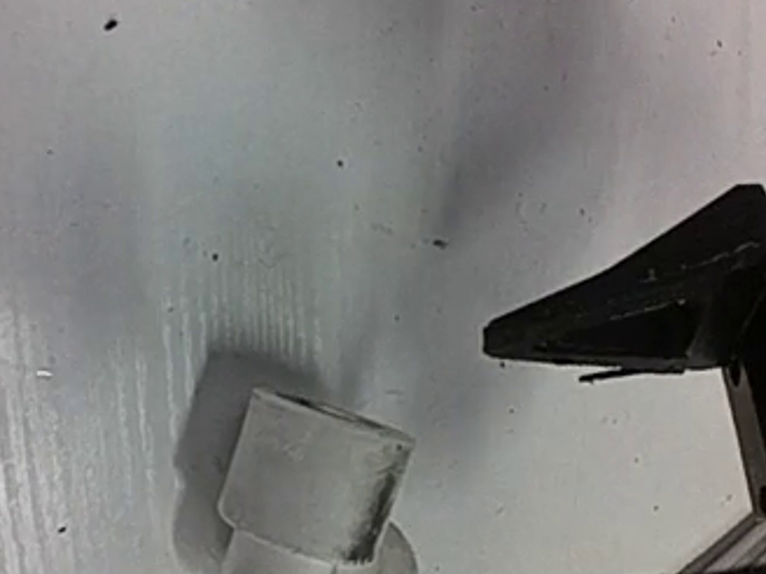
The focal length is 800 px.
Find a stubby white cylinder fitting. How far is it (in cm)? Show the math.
Location: (318, 568)
Endpoints: (227, 520), (389, 515)
Size in pixels = √((389 − 227)² + (520 − 515)²) = 162 px
Real size ≈ 3.4 cm
Distance from the camera = focal length × real size / size in pixels = 800 × 3.4 / 162 = 16.8 cm
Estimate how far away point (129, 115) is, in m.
0.151
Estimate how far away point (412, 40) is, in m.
0.196
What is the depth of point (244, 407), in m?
0.181
